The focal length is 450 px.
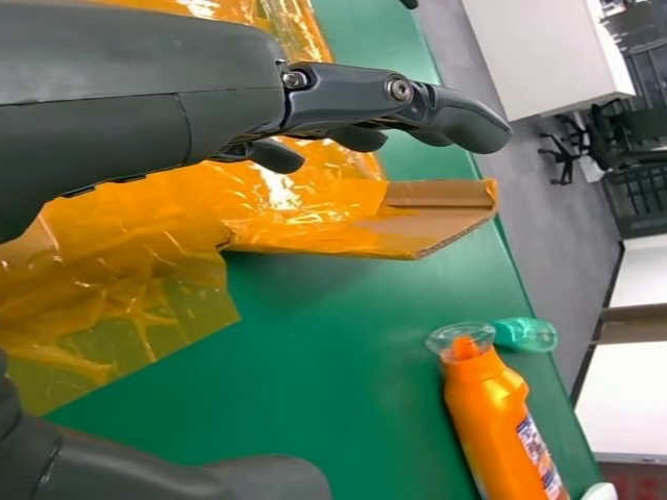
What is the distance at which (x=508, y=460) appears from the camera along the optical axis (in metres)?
0.46

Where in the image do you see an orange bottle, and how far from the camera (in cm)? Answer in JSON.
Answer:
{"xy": [498, 418], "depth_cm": 45.2}

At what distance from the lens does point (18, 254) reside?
0.20 metres

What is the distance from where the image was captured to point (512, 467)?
46.3 cm

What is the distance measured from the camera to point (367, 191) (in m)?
0.36
